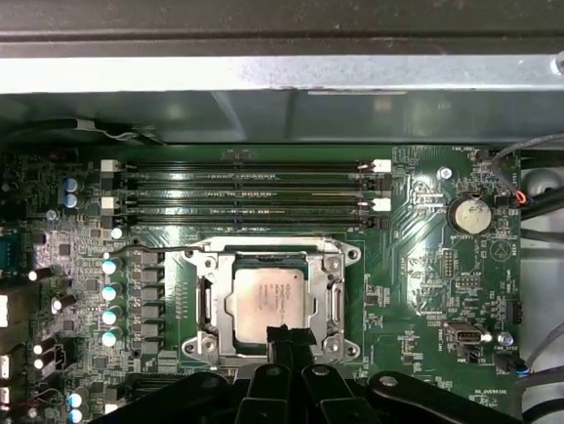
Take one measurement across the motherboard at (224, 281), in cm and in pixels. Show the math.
Real span ~ 28.8 cm
Edges: (9, 285), (518, 276)
Apparent span = sqrt((518 - 9)**2 + (285 - 276)**2) = 509 px
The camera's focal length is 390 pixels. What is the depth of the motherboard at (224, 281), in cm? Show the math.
Depth = focal length * real span / apparent span = 390 * 28.8 / 509 = 22.1 cm
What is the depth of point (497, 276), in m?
0.219
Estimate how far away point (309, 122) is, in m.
0.167
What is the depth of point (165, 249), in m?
0.216
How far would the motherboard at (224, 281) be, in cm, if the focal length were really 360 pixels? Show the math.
Depth = focal length * real span / apparent span = 360 * 28.8 / 509 = 20.4 cm
